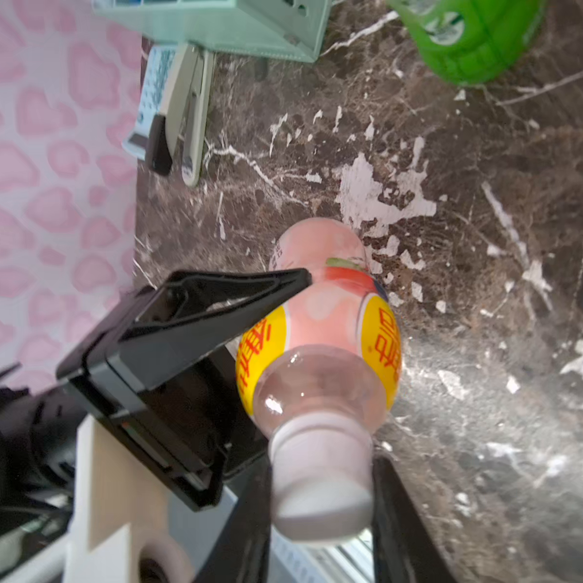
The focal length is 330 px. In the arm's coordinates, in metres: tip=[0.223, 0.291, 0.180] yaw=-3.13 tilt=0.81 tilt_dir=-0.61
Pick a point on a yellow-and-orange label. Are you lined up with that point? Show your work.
Yellow-and-orange label: pixel (263, 341)
Spot straight below the gripper: (322, 478)
Error right in the image ≈ -0.036 m
Error up in the image ≈ 0.032 m
Image right, in the arm's axes = (cos(yaw), sin(yaw)) = (cos(-3.13), sin(-3.13)) = (-1.000, -0.012)
Image up, in the arm's axes = (-sin(yaw), cos(yaw)) = (0.012, -1.000)
Move = error right × image right + error up × image up = -0.036 × (-1.000, -0.012) + 0.032 × (0.012, -1.000) = (0.036, -0.032) m
Target = tip + move = (0.223, 0.291) + (0.036, -0.032) = (0.259, 0.259) m
Length of the move = √(0.036² + (-0.032)²) = 0.048 m
Lined up (within 0.02 m)? 0.048 ≥ 0.02, so no
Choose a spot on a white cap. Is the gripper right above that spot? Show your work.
White cap: pixel (321, 444)
Spot straight below the gripper: (322, 478)
Error right in the image ≈ 0.005 m
Error up in the image ≈ 0.013 m
Image right, in the arm's axes = (cos(yaw), sin(yaw)) = (cos(-3.13), sin(-3.13)) = (-1.000, -0.012)
Image up, in the arm's axes = (-sin(yaw), cos(yaw)) = (0.012, -1.000)
Move = error right × image right + error up × image up = 0.005 × (-1.000, -0.012) + 0.013 × (0.012, -1.000) = (-0.005, -0.013) m
Target = tip + move = (0.223, 0.291) + (-0.005, -0.013) = (0.218, 0.278) m
Length of the move = √((-0.005)² + (-0.013)²) = 0.014 m
Lined up (within 0.02 m)? 0.014 < 0.02, so yes
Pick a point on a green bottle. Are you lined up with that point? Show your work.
Green bottle: pixel (471, 37)
Spot straight below the gripper: (322, 478)
Error right in the image ≈ 0.006 m
Error up in the image ≈ 0.172 m
Image right, in the arm's axes = (cos(yaw), sin(yaw)) = (cos(-3.13), sin(-3.13)) = (-1.000, -0.012)
Image up, in the arm's axes = (-sin(yaw), cos(yaw)) = (0.012, -1.000)
Move = error right × image right + error up × image up = 0.006 × (-1.000, -0.012) + 0.172 × (0.012, -1.000) = (-0.004, -0.172) m
Target = tip + move = (0.223, 0.291) + (-0.004, -0.172) = (0.219, 0.119) m
Length of the move = √((-0.004)² + (-0.172)²) = 0.172 m
Lined up (within 0.02 m)? 0.172 ≥ 0.02, so no
